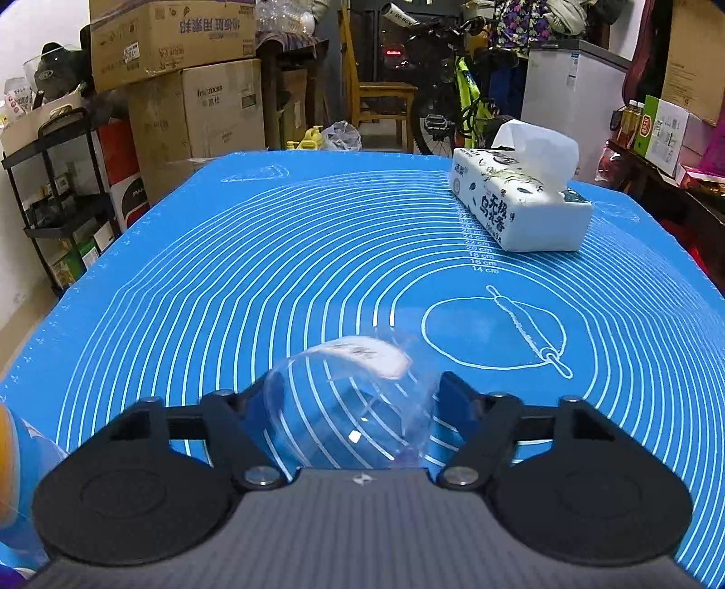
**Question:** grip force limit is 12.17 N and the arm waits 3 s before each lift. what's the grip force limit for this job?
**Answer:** 12.17 N

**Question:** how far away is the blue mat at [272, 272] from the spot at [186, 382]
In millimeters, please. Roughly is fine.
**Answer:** 105 mm

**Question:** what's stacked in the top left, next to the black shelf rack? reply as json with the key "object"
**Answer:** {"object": "cardboard boxes"}

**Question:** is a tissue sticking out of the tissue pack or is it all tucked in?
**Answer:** a white tissue is sticking out of the top of the pack.

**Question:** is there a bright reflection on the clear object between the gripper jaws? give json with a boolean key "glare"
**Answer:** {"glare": true}

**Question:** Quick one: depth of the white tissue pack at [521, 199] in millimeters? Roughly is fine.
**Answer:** 231 mm

